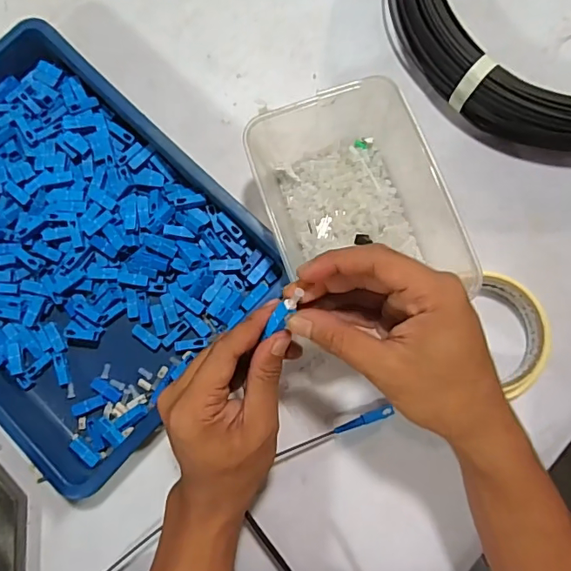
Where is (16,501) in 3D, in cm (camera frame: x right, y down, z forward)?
(-20.4, 16.3, 37.5)

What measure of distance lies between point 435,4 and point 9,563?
1.736 feet

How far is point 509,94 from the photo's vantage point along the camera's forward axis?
36.7 centimetres

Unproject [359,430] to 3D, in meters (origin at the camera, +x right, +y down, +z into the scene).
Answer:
(0.056, 0.109, 0.369)

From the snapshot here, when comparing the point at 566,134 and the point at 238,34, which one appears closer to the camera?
the point at 566,134

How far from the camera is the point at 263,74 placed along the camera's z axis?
0.423 meters

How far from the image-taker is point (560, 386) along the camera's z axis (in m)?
0.369

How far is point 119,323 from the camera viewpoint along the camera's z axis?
0.396 m

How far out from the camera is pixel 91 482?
1.144 ft

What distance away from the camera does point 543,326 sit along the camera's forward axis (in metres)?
0.356

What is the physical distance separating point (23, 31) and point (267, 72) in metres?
0.205

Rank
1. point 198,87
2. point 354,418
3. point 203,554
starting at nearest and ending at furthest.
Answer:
1. point 203,554
2. point 354,418
3. point 198,87

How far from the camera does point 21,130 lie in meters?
0.397

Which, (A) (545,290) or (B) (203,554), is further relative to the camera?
(A) (545,290)

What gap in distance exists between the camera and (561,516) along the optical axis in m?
0.263

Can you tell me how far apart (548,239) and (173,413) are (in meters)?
0.320

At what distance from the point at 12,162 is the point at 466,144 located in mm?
377

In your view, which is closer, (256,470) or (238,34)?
(256,470)

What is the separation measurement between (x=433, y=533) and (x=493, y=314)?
0.170m

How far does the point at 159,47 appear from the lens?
42.7 cm

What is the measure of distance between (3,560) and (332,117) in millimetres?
422

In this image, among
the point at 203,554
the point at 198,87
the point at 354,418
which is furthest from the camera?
the point at 198,87

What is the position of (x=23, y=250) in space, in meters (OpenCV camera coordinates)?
(-0.212, -0.029, 0.393)
